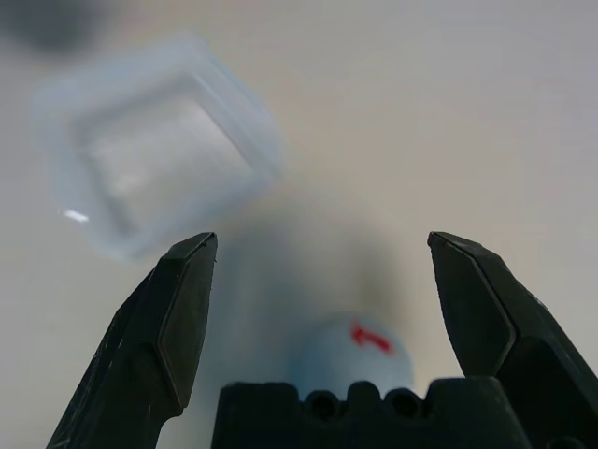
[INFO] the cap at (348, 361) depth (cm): 18.0
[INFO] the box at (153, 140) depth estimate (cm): 26.1
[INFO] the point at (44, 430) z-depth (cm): 16.7
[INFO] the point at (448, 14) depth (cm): 33.2
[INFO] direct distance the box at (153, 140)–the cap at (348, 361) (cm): 19.6
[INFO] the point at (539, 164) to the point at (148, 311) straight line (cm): 25.7
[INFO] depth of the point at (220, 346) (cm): 18.6
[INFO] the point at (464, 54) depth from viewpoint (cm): 30.1
